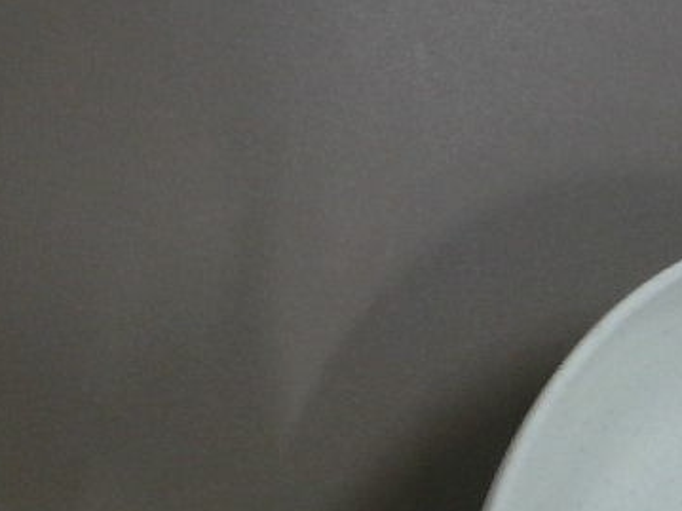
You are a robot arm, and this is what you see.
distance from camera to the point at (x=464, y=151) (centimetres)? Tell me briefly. Its depth is about 20.2 cm.
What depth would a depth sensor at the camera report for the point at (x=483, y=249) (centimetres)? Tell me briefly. It's 20.1 cm away.
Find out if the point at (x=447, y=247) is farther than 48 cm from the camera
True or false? False
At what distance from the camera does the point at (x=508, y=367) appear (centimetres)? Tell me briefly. It's roughly 19.9 cm from the lens.
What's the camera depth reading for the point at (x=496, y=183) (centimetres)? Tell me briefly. 20.4 cm or so.
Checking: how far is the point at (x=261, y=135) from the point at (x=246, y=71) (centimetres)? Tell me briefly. It comes to 1.4 cm.
